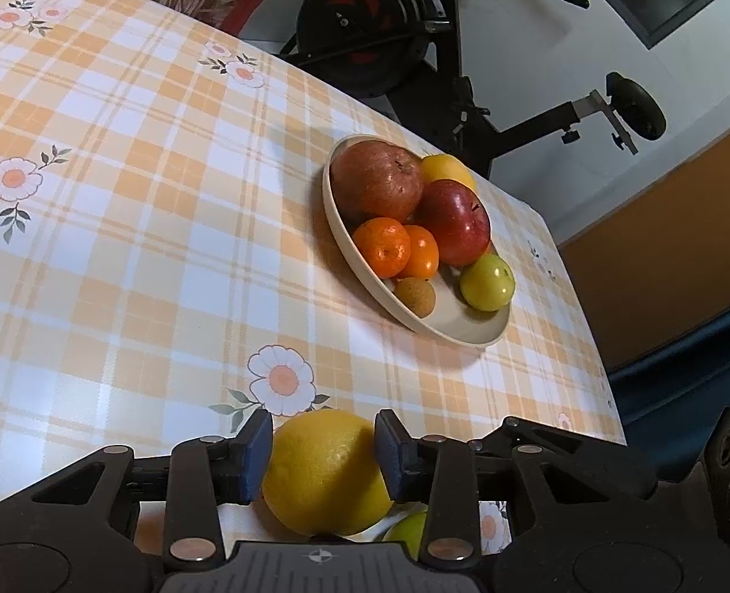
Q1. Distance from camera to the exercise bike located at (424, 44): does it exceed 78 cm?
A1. Yes

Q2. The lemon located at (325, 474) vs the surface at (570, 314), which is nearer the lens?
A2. Going with the lemon located at (325, 474).

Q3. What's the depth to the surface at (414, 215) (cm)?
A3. 32.2 cm from the camera.

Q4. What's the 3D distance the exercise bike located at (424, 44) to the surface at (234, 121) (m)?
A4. Best guess: 1.088 m.

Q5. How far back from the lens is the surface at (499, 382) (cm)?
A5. 34.8 cm, roughly.

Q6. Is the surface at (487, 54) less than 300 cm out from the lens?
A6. Yes

